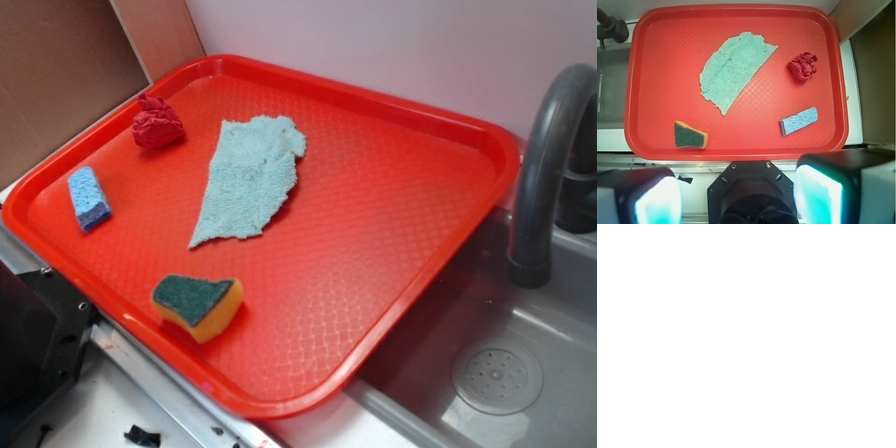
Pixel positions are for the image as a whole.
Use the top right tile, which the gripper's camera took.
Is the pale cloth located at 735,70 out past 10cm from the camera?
yes
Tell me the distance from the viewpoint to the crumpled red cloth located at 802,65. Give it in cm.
~27.7cm
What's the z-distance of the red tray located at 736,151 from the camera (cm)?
~28.0cm
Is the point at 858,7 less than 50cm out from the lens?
yes
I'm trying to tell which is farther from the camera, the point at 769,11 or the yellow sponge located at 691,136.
the point at 769,11
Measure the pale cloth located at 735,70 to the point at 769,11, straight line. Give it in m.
~0.145m
